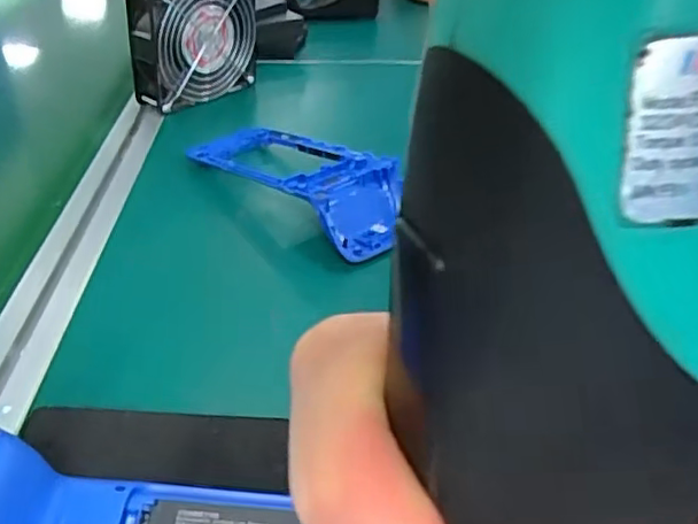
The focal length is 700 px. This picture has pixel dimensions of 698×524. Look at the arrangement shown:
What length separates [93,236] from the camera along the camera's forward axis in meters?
0.446

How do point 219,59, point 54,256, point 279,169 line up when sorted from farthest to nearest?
point 219,59, point 279,169, point 54,256

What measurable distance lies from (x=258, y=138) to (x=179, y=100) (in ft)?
0.353

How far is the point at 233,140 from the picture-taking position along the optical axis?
56.4cm

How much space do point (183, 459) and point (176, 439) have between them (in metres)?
0.011

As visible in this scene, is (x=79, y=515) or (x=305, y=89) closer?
(x=79, y=515)

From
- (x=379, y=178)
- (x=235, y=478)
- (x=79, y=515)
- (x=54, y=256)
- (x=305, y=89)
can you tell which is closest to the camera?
(x=79, y=515)

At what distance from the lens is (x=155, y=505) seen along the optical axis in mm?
256

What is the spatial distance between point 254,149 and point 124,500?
357 mm

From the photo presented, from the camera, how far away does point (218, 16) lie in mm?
606

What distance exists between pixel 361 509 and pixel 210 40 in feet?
1.904

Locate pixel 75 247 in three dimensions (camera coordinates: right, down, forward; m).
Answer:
(-0.174, -0.009, 0.430)

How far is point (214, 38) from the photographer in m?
0.610

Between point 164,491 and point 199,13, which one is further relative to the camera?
point 199,13

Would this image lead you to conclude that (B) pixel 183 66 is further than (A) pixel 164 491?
Yes

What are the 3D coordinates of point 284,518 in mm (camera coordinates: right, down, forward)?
(-24, 92, 258)

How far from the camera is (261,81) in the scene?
68.0 centimetres

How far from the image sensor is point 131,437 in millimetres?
307

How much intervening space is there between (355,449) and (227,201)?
1.402ft

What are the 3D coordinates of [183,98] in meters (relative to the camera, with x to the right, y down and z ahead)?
(-0.151, -0.149, 0.621)

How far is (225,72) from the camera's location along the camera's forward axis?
637mm

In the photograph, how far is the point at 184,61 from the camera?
1.965 feet

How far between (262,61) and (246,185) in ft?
0.848
